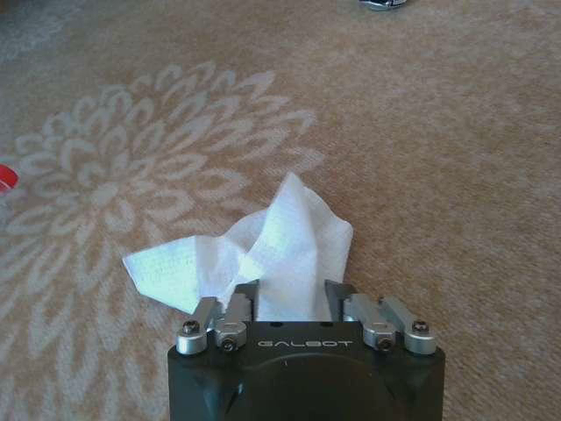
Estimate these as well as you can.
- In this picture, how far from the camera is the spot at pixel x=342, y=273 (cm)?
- 23.3 centimetres
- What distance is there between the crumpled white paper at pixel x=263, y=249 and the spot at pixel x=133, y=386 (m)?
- 0.128 metres
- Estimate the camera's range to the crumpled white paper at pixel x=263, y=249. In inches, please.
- 9.2 inches
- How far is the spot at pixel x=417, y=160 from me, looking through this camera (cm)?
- 27.6 centimetres
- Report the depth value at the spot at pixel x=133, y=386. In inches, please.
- 9.1 inches
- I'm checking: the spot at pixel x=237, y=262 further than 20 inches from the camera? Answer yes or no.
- no
